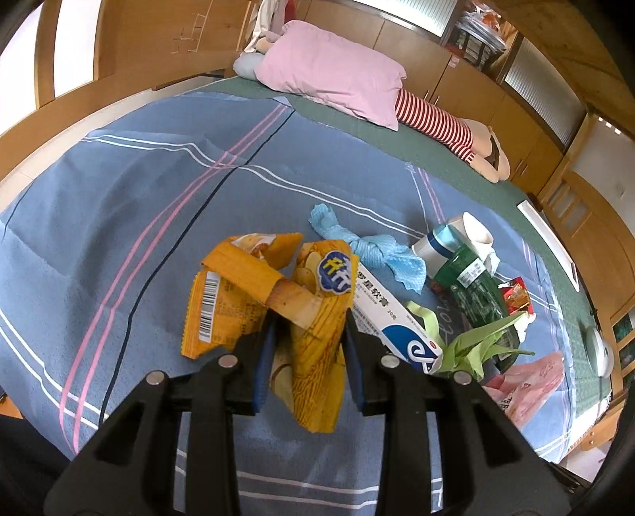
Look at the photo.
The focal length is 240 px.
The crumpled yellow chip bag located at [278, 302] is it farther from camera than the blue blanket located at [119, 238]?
No
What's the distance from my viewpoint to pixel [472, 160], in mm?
778
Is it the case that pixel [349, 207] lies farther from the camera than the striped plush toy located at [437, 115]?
No
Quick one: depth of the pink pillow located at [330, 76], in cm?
60.3
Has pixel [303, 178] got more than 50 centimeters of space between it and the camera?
No
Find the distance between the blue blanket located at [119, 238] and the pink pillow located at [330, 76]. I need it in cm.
72.9
